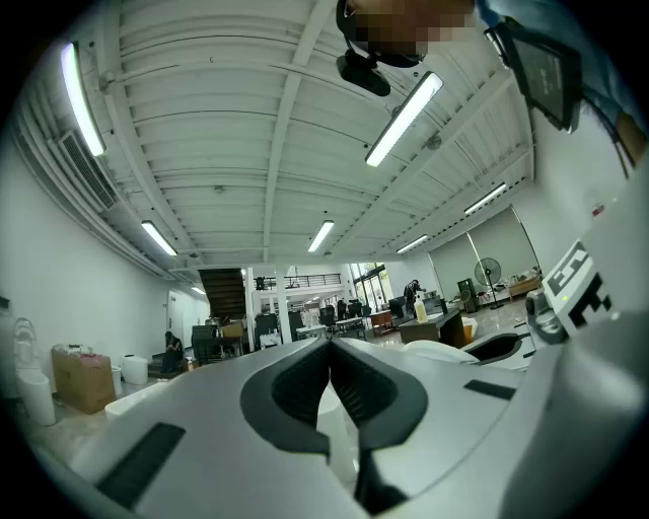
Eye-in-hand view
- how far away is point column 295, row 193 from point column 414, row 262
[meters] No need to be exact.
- 5.41 meters
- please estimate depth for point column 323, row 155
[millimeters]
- 1685 millimeters
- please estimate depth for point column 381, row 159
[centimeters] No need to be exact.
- 152 centimeters
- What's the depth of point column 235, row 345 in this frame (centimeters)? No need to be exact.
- 307 centimeters
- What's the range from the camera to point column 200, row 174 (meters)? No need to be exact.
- 1.46 meters
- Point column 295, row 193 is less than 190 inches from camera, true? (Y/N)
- Y
